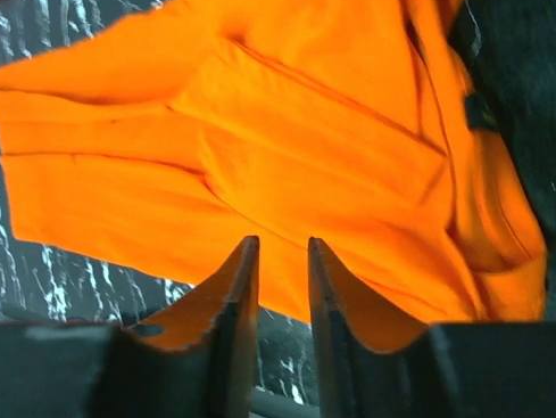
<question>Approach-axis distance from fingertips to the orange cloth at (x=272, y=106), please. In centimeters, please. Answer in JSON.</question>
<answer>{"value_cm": 13.3}</answer>
